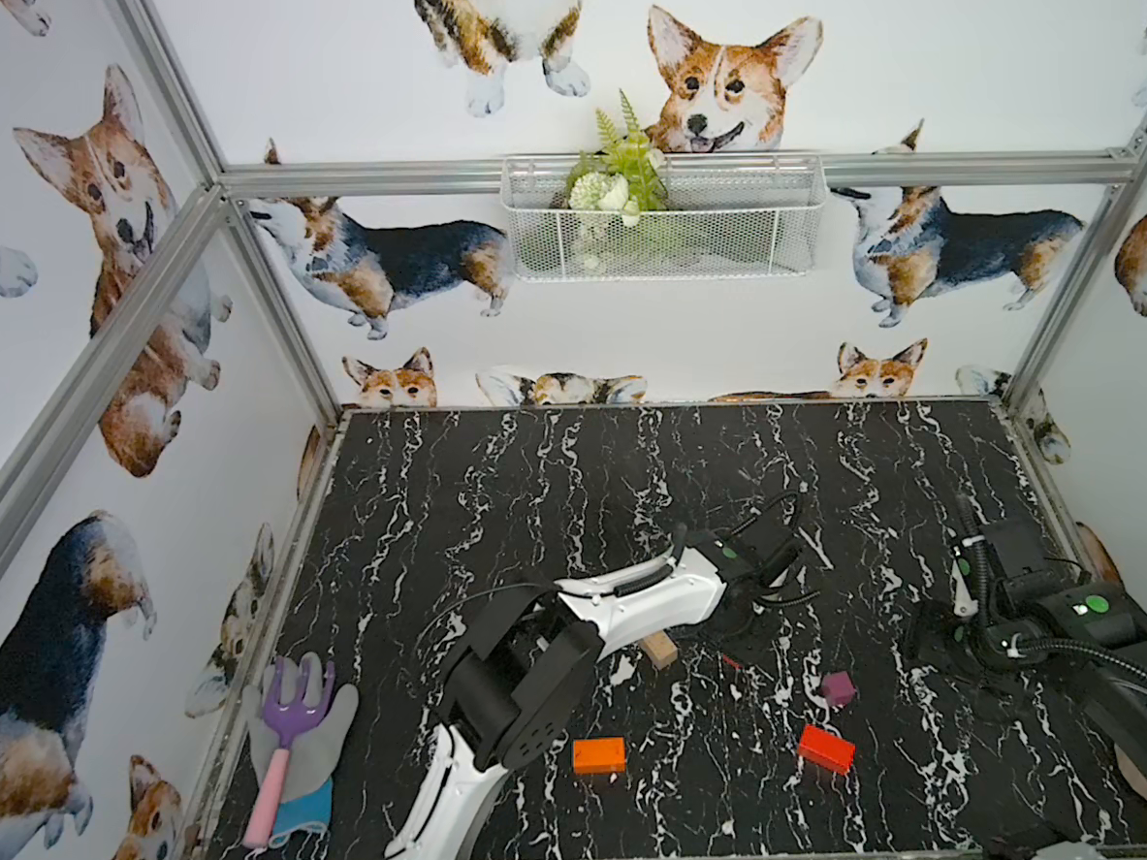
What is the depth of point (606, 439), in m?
1.20
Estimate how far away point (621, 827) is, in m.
0.82
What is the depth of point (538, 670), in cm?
53.0
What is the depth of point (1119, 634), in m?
0.52
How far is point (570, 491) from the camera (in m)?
1.13
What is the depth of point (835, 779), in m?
0.85
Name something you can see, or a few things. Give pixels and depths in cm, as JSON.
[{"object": "orange block", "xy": [592, 756], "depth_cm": 85.1}]
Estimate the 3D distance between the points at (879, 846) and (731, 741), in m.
0.20
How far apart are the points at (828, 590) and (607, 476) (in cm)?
37.8
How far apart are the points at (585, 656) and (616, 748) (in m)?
0.38
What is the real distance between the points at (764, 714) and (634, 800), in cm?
19.0
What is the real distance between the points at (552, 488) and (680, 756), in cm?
45.2
